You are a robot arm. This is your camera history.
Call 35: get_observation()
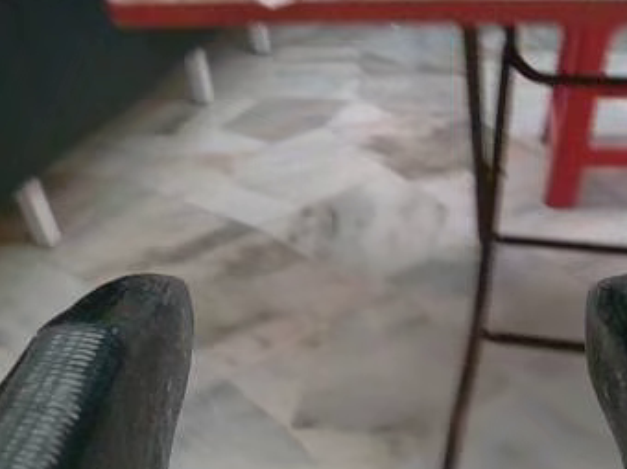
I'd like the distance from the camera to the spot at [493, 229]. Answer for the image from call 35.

By my estimate, the spot at [493, 229] is 100.8 cm from the camera.

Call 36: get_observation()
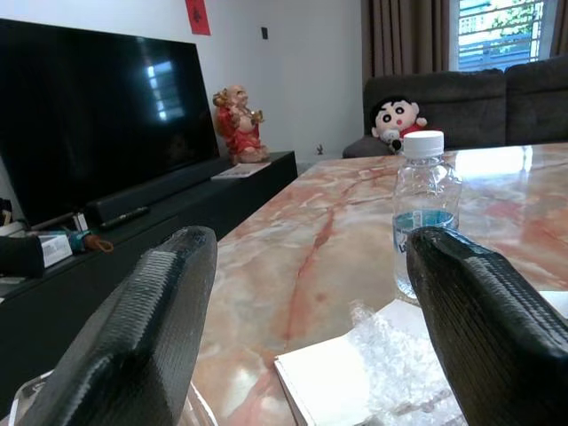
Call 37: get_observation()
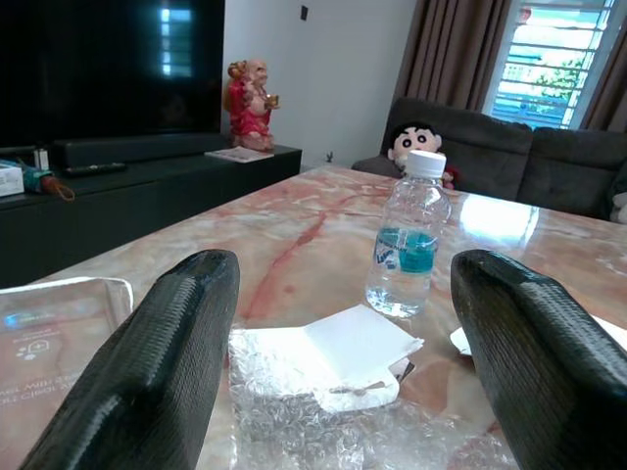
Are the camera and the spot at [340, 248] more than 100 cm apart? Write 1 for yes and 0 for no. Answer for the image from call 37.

0

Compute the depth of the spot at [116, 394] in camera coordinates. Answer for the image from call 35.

The range from the camera to the spot at [116, 394] is 6.9 cm.

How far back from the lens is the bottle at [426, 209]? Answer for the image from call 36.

The depth of the bottle at [426, 209] is 27.2 cm.

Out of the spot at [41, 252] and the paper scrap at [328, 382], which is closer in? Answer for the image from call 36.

Of the spot at [41, 252] and the paper scrap at [328, 382], the one in front from the camera's view is the paper scrap at [328, 382].

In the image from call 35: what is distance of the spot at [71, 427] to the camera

The spot at [71, 427] is at a depth of 6.2 cm.

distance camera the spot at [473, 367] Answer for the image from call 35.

The spot at [473, 367] lies at roughly 97.9 cm from the camera.

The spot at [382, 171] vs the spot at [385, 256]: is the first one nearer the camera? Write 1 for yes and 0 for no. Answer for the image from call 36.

0

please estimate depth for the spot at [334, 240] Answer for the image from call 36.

The spot at [334, 240] appears at a camera distance of 44.4 cm.

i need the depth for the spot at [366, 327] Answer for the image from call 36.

The spot at [366, 327] lies at roughly 25.7 cm from the camera.

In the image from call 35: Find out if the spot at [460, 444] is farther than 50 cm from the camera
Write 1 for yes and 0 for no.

1

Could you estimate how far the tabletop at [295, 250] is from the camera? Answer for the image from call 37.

The distance from the camera to the tabletop at [295, 250] is 44.0 cm.

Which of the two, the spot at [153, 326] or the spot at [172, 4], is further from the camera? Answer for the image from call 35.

Given the spot at [153, 326] and the spot at [172, 4], the farther one from the lens is the spot at [172, 4].

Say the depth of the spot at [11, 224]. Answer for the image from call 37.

Seen from the camera, the spot at [11, 224] lies at a depth of 86.3 cm.

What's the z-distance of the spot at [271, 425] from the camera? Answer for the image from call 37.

Measured from the camera, the spot at [271, 425] is 20.5 cm away.

